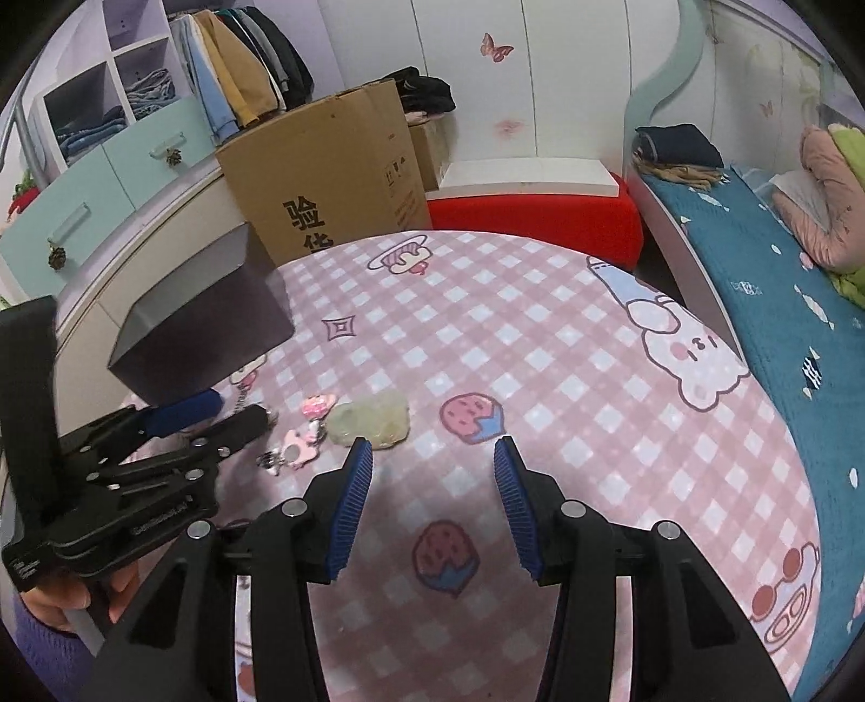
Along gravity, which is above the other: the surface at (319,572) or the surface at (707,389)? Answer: The surface at (319,572) is higher.
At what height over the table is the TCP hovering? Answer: The drop is 1.9 cm.
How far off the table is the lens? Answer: The camera is at 14.1 cm.
